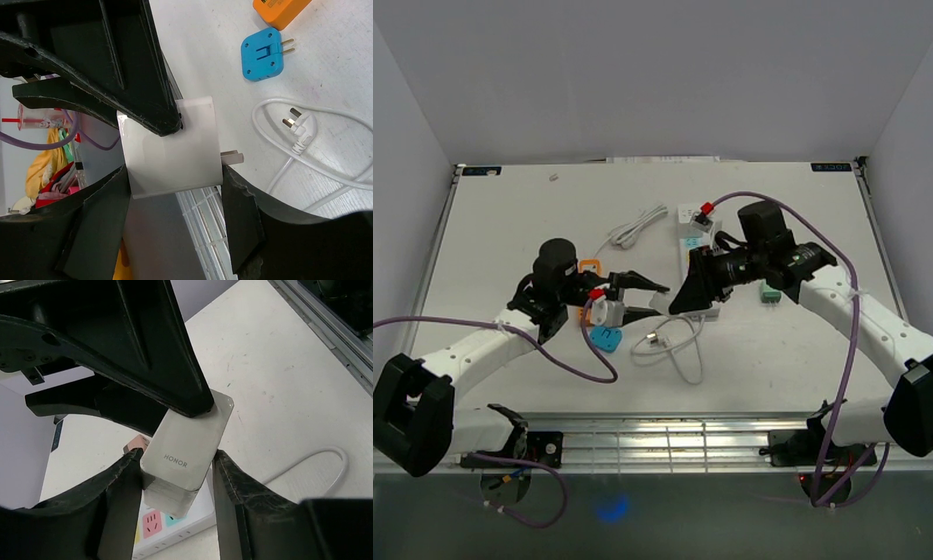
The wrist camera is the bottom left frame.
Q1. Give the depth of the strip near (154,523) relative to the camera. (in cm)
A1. 37.7

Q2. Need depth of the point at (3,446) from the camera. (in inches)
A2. 27.1

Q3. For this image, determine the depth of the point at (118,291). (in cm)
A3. 13.1

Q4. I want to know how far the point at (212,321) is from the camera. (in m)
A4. 0.596

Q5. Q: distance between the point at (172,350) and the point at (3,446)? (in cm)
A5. 72.8

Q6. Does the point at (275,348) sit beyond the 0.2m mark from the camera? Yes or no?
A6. Yes

